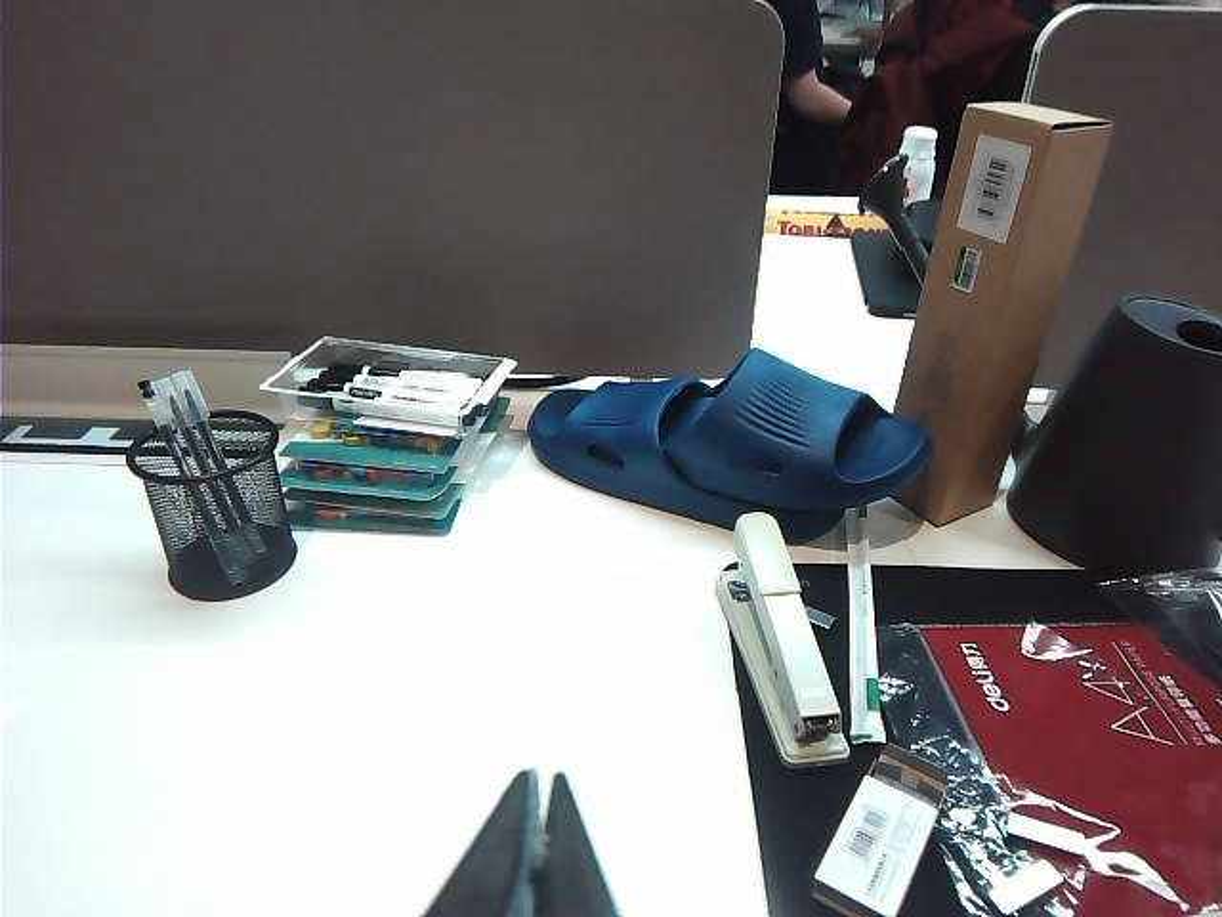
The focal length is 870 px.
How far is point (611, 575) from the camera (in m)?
0.612
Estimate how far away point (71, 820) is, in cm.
43.9
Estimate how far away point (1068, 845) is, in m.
0.427
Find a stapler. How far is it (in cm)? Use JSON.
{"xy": [757, 591], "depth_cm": 51.9}
